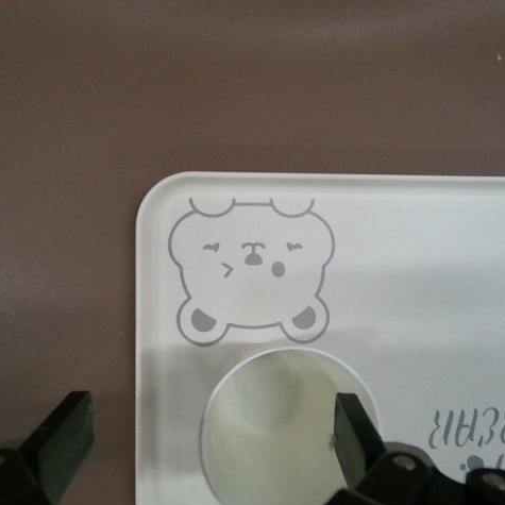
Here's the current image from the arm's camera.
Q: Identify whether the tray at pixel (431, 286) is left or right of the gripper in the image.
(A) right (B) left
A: (A) right
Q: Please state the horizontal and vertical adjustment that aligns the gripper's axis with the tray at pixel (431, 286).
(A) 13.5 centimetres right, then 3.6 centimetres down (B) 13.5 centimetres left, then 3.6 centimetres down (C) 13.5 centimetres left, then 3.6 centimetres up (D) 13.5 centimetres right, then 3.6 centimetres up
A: (D) 13.5 centimetres right, then 3.6 centimetres up
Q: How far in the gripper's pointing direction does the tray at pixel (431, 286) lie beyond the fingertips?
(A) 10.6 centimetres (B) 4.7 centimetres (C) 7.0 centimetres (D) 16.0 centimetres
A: (A) 10.6 centimetres
